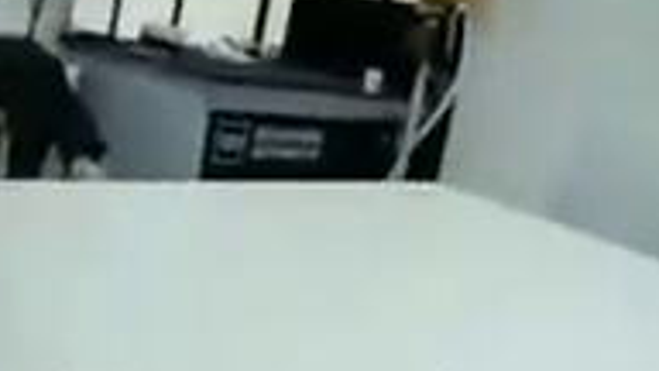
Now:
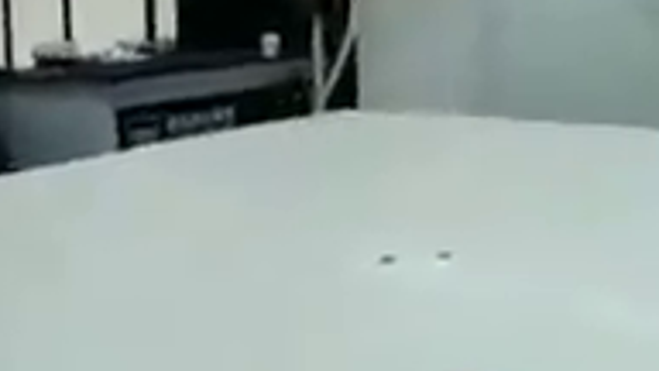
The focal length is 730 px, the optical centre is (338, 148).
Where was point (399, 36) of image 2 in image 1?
[498, 107]
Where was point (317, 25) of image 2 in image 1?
[422, 73]
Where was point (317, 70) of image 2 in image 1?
[411, 117]
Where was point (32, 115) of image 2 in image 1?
[126, 91]
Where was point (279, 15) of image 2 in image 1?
[387, 51]
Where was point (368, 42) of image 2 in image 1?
[467, 106]
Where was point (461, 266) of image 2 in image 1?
out of view
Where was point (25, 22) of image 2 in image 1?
out of view
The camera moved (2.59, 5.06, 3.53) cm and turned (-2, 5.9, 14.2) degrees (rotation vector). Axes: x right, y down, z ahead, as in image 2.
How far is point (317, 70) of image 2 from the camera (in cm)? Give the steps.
Same point in image 1: (411, 117)
Lens distortion: small
Corrected for the turn = (411, 117) rotated by (2, -5.9, -14.2) degrees = (323, 84)
Shift in y = 84 − 70 = 14 px
Pixels from centre = 84 − 148 = -64 px
Depth = (focal length × move down − pixels from centre × move ahead) / shift = (730 × 5.06 − (-64) × 3.53) / 14 = (3693.8 − (-225.92)) / 14 = 3919.72 / 14 = 280.0 cm
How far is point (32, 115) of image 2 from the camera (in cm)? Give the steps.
Same point in image 1: (126, 91)
Lens distortion: too large to triangulate
Depth by eye ≈ 231.0 cm
